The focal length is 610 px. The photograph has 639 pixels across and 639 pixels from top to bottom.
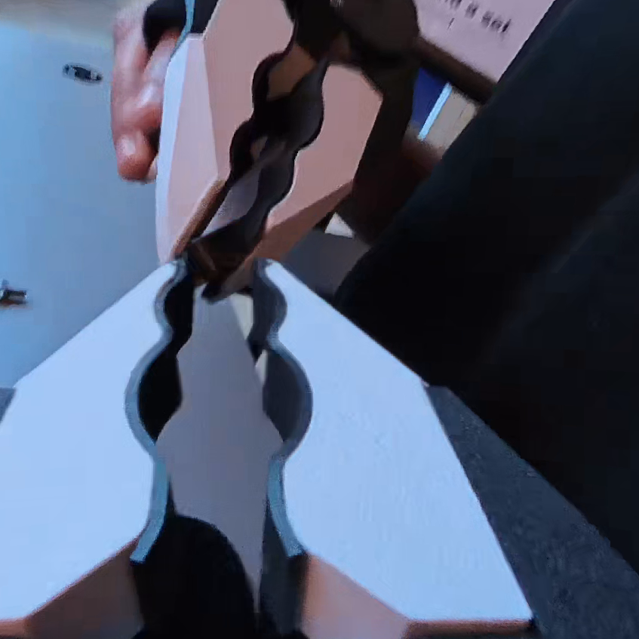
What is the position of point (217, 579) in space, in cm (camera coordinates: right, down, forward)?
(-4.0, 9.6, 21.6)

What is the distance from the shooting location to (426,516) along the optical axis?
0.078 m

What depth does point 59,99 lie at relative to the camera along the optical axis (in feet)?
1.491

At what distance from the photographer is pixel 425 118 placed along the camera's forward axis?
2.263 metres

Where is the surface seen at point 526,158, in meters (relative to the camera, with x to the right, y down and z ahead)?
(0.084, -0.069, 0.281)

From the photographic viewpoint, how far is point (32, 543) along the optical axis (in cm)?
6.6

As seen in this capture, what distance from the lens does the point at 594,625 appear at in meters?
0.068

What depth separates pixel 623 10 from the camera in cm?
26.3

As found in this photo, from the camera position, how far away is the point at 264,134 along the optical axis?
8.38 inches

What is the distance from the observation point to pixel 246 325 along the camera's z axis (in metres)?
0.341

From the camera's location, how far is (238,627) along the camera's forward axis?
0.207m
